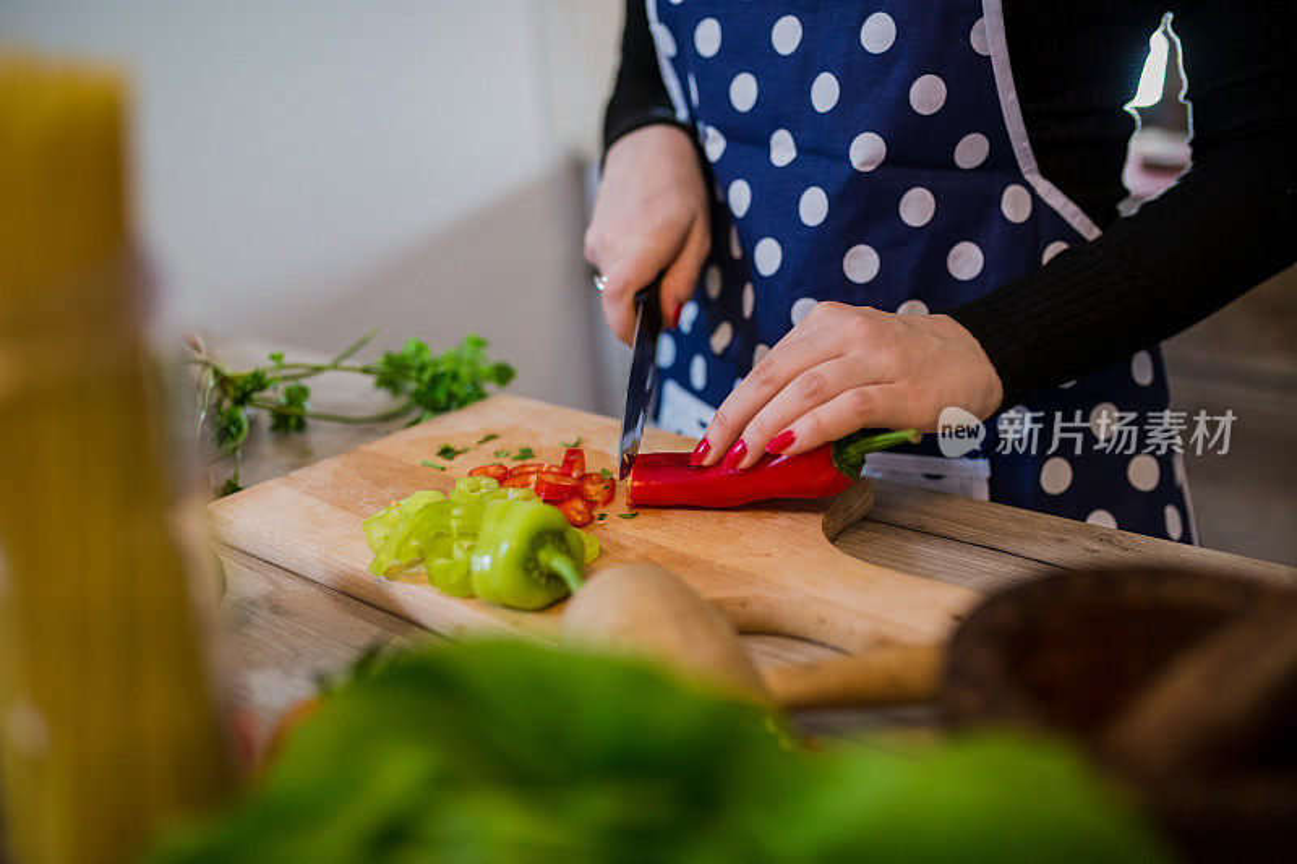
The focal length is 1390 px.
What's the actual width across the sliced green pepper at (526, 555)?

Looks like 4.8 cm.

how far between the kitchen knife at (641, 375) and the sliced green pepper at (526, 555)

Just about 19.0 cm.

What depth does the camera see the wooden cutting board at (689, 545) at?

It's about 67.1 cm away.

